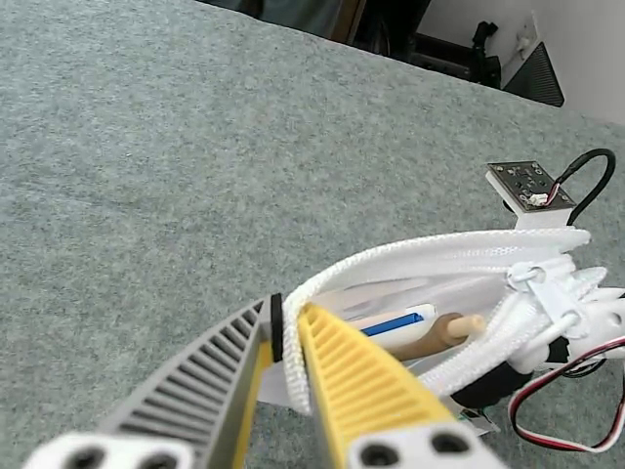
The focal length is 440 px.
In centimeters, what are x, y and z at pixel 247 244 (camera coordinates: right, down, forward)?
(-4.4, 1.2, 35.7)

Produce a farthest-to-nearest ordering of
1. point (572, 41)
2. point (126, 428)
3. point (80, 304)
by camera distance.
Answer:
point (572, 41), point (80, 304), point (126, 428)

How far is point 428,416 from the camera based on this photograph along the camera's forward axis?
0.09 metres

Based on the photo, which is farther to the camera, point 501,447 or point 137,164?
point 137,164

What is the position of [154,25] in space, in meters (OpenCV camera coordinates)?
(-0.155, -0.215, 0.469)

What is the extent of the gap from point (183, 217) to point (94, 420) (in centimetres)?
15.6

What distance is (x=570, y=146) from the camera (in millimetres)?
523

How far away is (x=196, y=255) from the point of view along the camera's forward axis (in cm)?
34.2

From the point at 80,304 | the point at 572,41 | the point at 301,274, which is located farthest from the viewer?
the point at 572,41

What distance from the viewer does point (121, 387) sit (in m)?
0.28

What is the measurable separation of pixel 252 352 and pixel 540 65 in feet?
4.76

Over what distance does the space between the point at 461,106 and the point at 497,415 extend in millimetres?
338

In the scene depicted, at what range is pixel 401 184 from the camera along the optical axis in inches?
16.95

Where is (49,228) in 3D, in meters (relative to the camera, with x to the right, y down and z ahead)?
(-0.186, -0.001, 0.327)

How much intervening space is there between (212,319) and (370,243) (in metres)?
0.15

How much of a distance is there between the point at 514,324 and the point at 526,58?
1468mm

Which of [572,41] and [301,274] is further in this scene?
[572,41]

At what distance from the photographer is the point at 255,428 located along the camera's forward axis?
288mm

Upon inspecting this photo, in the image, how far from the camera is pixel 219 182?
1.257 ft

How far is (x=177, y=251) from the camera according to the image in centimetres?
34.0

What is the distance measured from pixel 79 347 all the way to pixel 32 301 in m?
0.05

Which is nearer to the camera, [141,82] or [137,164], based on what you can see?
[137,164]

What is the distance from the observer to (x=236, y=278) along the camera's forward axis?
0.34 meters
